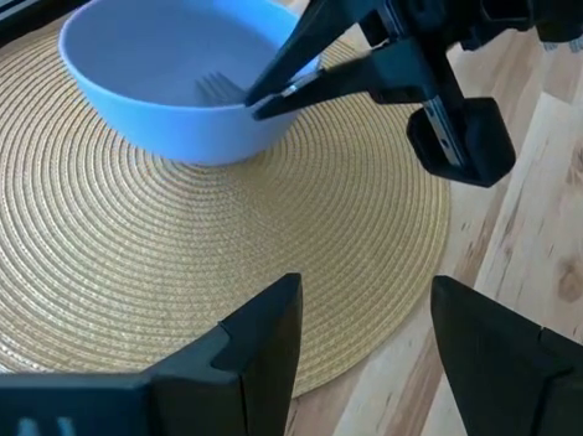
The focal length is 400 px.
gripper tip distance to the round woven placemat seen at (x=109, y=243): 8 inches
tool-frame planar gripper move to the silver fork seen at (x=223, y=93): left by 4 inches, up by 2 inches
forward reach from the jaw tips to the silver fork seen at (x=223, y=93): 8 inches
